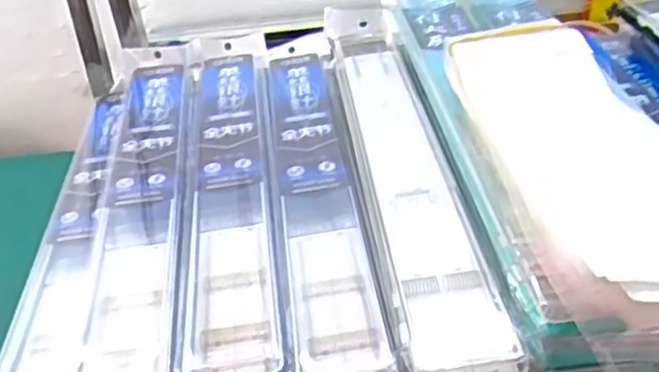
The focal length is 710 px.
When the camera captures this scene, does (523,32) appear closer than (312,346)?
No

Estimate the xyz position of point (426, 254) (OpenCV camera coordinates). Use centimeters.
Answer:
(5.9, 4.2, 43.1)

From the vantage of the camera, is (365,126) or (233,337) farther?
(365,126)

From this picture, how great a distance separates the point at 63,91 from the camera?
92.1 centimetres

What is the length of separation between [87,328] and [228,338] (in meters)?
0.087

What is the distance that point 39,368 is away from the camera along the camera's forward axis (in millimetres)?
407

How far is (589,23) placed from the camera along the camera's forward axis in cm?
84.2

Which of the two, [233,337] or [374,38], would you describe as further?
[374,38]

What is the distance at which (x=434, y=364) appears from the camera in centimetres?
36.5

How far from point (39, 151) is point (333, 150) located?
57.2cm

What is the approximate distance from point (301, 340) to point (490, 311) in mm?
107

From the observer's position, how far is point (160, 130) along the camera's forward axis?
0.608 meters

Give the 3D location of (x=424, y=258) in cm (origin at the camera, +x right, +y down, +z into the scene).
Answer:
(5.7, 4.4, 42.7)

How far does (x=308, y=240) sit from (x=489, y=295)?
0.142m

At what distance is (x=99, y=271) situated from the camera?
0.464 metres

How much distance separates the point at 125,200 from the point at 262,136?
12.5 cm

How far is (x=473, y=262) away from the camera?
0.415m

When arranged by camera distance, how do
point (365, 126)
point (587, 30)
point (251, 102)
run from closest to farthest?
point (365, 126), point (251, 102), point (587, 30)

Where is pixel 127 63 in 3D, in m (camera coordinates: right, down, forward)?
(-0.202, -0.122, 0.718)

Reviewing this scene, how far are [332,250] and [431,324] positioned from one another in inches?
4.29

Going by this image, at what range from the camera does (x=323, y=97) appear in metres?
0.637

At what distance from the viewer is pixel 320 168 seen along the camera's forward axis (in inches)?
21.06

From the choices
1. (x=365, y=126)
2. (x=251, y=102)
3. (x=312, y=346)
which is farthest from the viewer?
(x=251, y=102)
